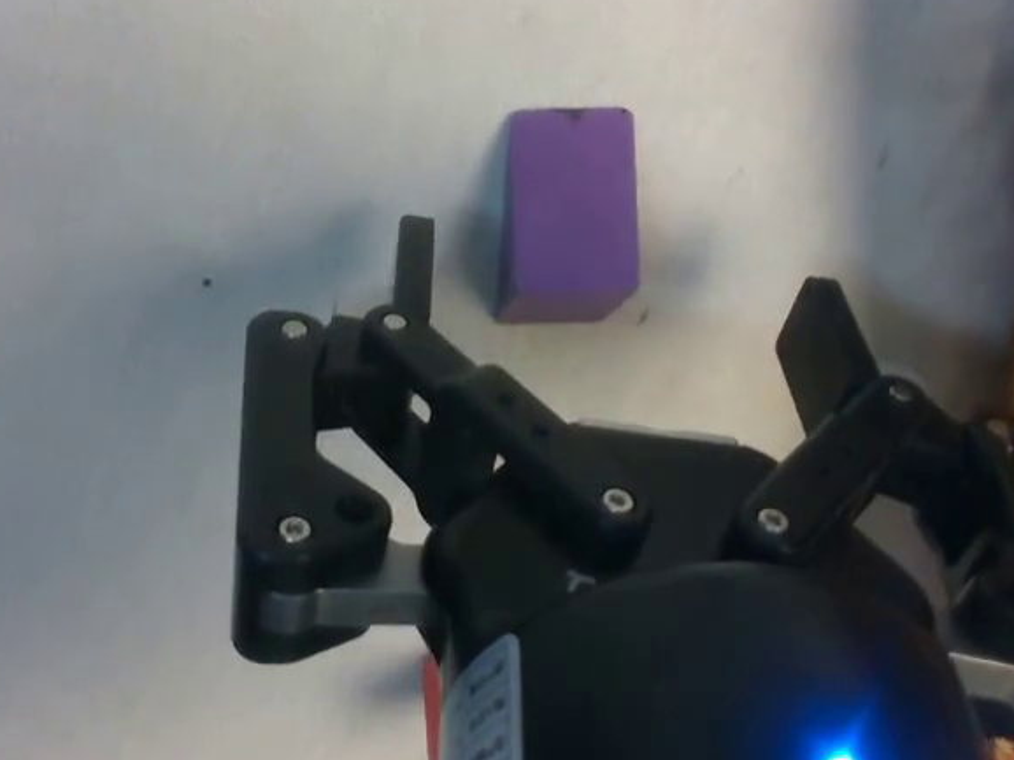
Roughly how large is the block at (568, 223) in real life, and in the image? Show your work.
Physical span ≈ 5.2 cm
Edge pixels: (568, 109), (568, 320)
Span in the image = 320 - 109 = 211 px
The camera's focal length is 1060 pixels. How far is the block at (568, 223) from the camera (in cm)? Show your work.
Depth = focal length · physical span / span in the image = 1060 · 5.2 / 211 = 26.1 cm
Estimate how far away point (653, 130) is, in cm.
25.4
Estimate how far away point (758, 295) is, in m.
0.286
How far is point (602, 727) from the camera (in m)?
0.107
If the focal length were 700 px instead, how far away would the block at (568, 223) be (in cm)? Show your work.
Depth = focal length · physical span / span in the image = 700 · 5.2 / 211 = 17.3 cm
